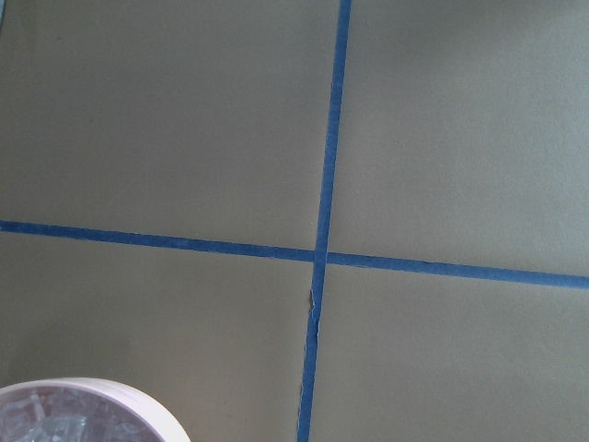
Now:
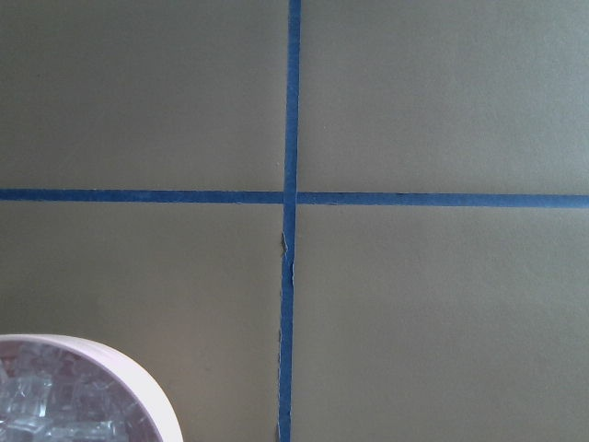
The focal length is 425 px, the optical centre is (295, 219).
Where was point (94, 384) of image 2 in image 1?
[123, 426]
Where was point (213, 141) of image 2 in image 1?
[251, 196]
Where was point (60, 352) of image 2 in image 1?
[95, 397]
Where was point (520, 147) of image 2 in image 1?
[543, 227]
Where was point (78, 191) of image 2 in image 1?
[119, 234]
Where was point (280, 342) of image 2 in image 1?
[300, 395]
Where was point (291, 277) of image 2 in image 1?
[316, 334]
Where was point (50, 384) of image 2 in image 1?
[83, 424]
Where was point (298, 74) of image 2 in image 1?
[337, 140]
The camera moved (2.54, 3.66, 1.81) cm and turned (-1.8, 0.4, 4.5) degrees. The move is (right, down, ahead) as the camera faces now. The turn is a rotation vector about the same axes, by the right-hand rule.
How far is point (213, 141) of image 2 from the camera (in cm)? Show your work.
Same point in image 1: (251, 196)
Lens distortion: small
With the camera's turn undone = (251, 196) rotated by (1.8, -0.4, -4.5) degrees = (246, 186)
Shift in y = 186 - 141 = 45 px
Pixels from centre = 186 - 219 = -33 px
Depth = (focal length × move down - pixels from centre × move ahead) / shift = (425 × 3.66 - (-33) × 1.81) / 45 = (1555.5 - (-59.73)) / 45 = 1615.23 / 45 = 35.9 cm
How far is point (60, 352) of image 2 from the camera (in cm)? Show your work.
Same point in image 1: (95, 397)
Lens distortion: small
With the camera's turn undone = (95, 397) rotated by (1.8, -0.4, -4.5) degrees = (108, 397)
Shift in x = 108 - 60 = 48 px
Pixels from centre = 108 - 295 = -187 px
Depth = (focal length × move right - pixels from centre × move ahead) / shift = (425 × 2.54 - (-187) × 1.81) / 48 = (1079.5 - (-338.47)) / 48 = 1417.97 / 48 = 29.5 cm
